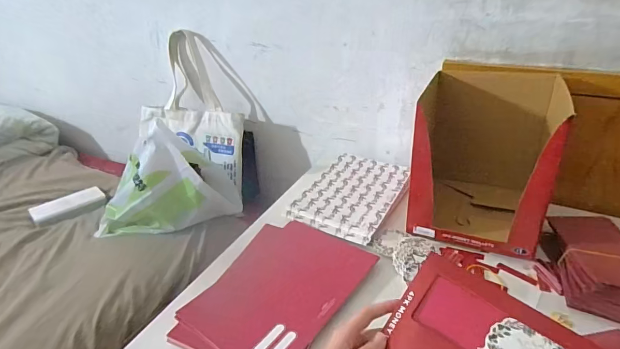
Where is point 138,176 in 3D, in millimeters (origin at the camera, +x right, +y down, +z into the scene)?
(-372, 4, 804)

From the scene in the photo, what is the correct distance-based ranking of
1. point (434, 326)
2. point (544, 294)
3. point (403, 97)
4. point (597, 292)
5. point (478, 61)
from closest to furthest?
point (434, 326)
point (597, 292)
point (544, 294)
point (478, 61)
point (403, 97)

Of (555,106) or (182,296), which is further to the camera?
(555,106)

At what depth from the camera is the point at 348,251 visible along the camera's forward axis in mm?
605

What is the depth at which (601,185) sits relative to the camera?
2.397 feet

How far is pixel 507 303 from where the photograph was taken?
0.371 m

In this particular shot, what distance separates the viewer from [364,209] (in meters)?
0.705

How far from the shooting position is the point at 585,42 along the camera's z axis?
66.2 cm

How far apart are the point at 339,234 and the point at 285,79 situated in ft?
1.579

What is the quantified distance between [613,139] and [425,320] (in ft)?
1.925

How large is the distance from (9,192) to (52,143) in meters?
0.278

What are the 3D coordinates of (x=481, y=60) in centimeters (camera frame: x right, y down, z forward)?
(34.2, -22.7, 73.8)

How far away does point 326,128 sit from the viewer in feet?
3.054

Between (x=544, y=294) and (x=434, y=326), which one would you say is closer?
(x=434, y=326)

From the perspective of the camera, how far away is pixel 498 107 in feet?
2.393

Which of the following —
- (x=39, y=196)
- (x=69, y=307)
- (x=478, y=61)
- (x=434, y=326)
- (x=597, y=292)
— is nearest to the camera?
(x=434, y=326)

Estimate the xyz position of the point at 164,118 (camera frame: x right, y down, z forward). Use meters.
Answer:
(-0.389, -0.149, 0.989)

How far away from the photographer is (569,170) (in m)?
0.750

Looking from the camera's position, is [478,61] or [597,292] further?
[478,61]

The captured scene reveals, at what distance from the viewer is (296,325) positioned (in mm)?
486

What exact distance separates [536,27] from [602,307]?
484 mm

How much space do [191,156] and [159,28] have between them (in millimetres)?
396

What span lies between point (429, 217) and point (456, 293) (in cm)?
24.6
